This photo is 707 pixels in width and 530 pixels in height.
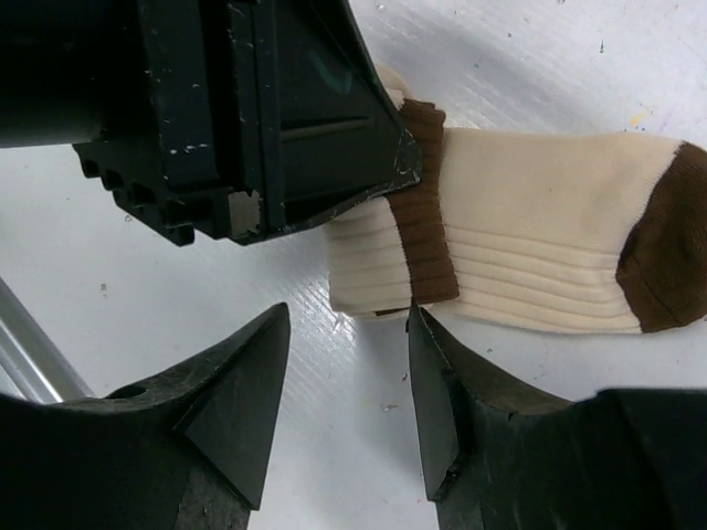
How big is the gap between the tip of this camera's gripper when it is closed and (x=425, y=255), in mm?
39

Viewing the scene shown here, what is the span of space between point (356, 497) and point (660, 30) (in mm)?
223

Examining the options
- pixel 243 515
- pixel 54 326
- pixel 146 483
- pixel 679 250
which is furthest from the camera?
pixel 54 326

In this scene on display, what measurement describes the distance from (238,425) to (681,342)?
156mm

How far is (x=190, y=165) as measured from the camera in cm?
8.1

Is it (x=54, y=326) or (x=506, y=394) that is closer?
(x=506, y=394)

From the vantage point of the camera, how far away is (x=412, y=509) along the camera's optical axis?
179mm

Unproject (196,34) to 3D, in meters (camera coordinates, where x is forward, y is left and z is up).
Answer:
(0.076, 0.029, 0.040)

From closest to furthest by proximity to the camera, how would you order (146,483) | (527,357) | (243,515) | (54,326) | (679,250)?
(146,483), (243,515), (679,250), (527,357), (54,326)

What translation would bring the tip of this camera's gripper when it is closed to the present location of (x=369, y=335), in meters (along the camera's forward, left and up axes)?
(0.038, -0.008, -0.013)

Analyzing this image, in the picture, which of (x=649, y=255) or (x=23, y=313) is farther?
(x=23, y=313)

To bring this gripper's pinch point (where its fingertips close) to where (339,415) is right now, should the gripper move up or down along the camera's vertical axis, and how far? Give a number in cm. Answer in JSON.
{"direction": "down", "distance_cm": 4.8}

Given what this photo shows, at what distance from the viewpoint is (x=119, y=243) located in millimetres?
226

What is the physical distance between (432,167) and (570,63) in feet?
0.225

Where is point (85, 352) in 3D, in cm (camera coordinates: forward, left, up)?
(22.9, 14.8, -4.8)

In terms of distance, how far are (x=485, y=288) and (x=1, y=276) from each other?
268mm

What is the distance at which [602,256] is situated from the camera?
0.157m

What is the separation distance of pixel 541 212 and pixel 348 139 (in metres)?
0.084

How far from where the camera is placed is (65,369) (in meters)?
0.232

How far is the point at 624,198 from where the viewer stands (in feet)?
0.499

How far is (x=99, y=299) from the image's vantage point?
0.228 m

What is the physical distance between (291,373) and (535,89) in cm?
15.9

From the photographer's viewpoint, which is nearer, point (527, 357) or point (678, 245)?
point (678, 245)

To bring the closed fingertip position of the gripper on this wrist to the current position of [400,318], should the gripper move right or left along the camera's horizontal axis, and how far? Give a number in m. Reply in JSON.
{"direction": "right", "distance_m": 0.021}

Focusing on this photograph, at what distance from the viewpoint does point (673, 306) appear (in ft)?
0.489

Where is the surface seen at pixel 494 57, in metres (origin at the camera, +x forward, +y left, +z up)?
(0.178, -0.054, 0.085)

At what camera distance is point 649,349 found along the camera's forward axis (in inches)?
6.24
